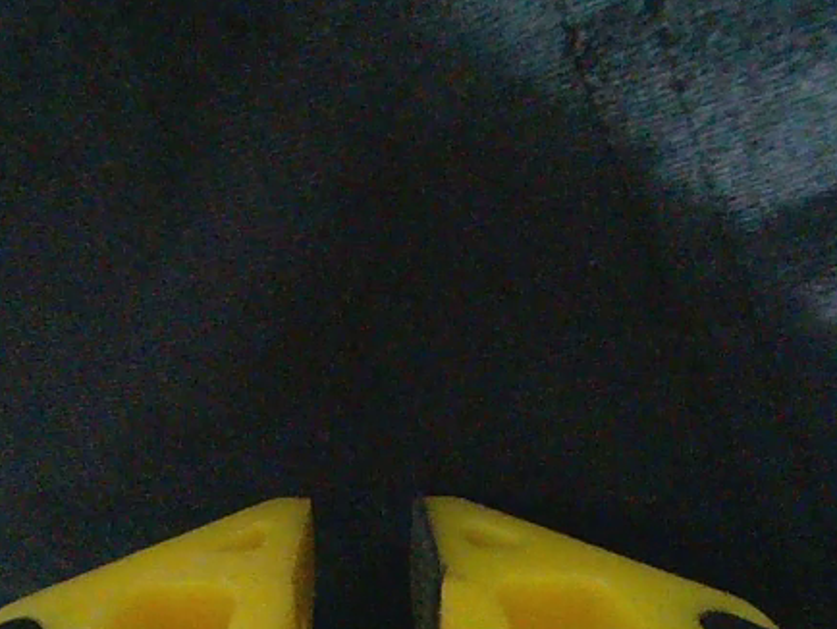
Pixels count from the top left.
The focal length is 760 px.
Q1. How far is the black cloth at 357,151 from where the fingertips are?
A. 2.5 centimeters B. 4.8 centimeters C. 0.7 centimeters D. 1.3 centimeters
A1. B

